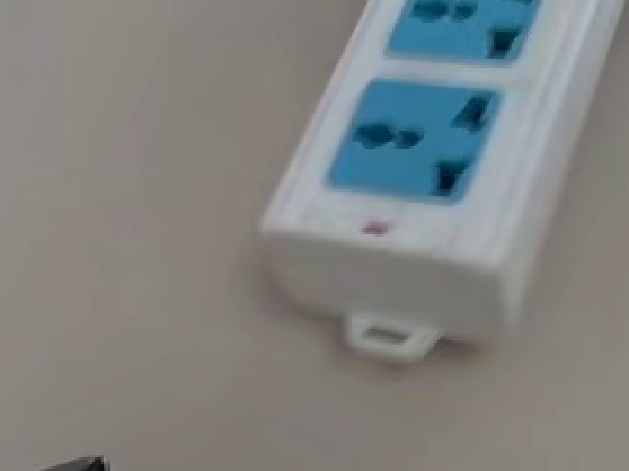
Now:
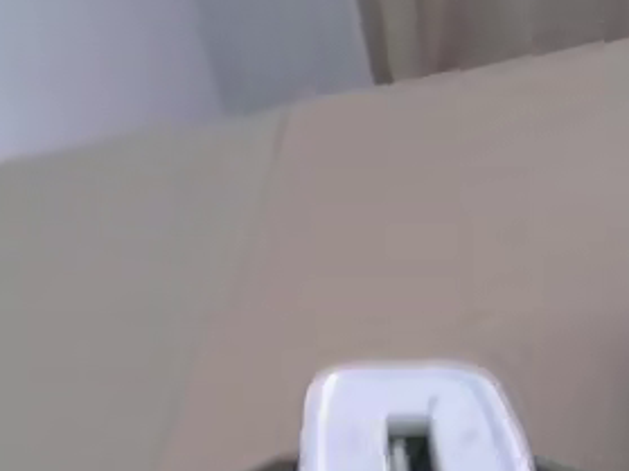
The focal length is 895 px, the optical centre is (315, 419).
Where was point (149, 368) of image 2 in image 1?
out of view
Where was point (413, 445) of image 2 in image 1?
moved
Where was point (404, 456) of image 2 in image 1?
moved
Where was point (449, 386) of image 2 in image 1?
moved
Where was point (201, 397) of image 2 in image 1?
out of view
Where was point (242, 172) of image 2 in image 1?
out of view
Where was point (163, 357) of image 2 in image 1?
out of view
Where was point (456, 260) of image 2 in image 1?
out of view
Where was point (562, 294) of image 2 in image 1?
out of view
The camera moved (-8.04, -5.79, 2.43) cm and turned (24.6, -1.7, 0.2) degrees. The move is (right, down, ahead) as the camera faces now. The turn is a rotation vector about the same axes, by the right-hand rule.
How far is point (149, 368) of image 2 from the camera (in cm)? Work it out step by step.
In image 1: out of view, so can't triangulate
Depth ~ 48.5 cm
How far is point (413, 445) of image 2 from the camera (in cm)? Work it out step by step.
In image 1: it moved, so can't triangulate
Depth ~ 8.9 cm
